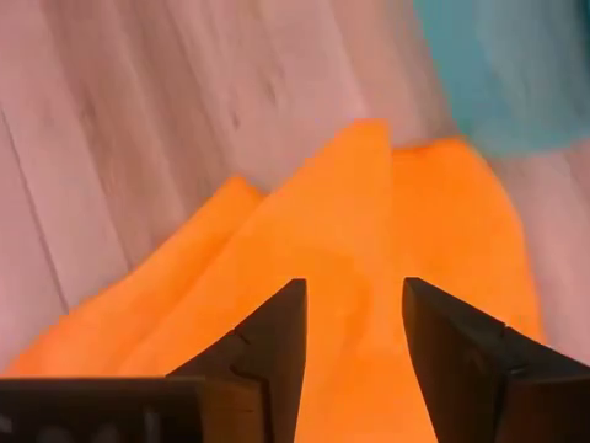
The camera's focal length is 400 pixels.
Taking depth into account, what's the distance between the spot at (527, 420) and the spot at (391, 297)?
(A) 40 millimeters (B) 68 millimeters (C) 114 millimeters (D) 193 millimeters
D

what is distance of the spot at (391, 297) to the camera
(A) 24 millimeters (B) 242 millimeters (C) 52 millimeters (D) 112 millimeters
B

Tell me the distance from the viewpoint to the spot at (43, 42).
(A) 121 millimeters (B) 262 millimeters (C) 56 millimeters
B

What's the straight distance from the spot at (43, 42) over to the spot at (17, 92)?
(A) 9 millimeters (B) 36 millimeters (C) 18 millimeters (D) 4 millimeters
B

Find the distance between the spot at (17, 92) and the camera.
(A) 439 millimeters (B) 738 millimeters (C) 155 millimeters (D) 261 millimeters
D

